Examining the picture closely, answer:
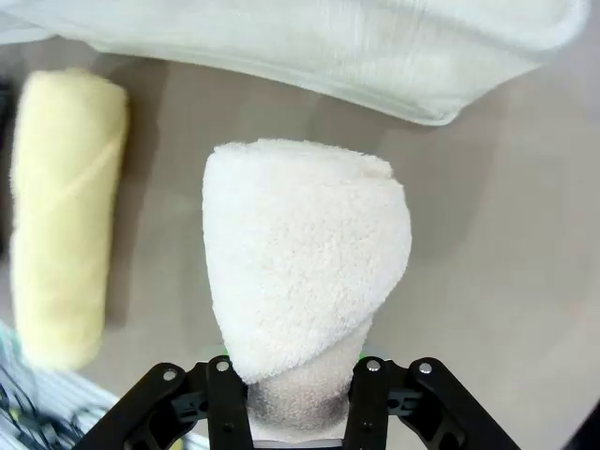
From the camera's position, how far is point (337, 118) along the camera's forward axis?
20.3 cm

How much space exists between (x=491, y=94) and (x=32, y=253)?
12.52 inches

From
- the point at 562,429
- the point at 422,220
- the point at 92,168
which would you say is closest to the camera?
the point at 92,168

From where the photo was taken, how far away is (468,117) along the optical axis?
0.192 metres

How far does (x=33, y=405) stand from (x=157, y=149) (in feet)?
1.433

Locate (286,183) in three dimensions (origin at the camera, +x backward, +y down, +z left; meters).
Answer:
(-0.097, -0.014, 0.004)

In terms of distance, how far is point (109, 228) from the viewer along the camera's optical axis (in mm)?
214

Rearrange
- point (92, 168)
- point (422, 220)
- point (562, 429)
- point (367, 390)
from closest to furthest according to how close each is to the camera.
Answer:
point (367, 390)
point (92, 168)
point (422, 220)
point (562, 429)

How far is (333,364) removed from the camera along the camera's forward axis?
0.338ft

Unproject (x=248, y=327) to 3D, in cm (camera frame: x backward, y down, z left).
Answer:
(-10.1, 2.9, 1.6)

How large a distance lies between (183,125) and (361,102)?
11.9cm

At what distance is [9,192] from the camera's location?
9.89 inches

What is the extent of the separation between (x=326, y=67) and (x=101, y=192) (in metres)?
0.154

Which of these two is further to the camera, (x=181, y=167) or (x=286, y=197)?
(x=181, y=167)

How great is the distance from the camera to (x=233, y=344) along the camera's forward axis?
0.103 meters

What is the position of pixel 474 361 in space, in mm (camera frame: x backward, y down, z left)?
(-235, 104, -139)

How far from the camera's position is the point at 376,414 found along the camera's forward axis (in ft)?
0.277

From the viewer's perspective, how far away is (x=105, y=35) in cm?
14.1

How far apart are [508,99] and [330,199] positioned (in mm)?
174

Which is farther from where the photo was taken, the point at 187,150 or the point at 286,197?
the point at 187,150

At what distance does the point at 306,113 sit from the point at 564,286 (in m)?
0.238

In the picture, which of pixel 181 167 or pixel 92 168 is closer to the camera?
pixel 92 168

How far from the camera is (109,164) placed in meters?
0.188
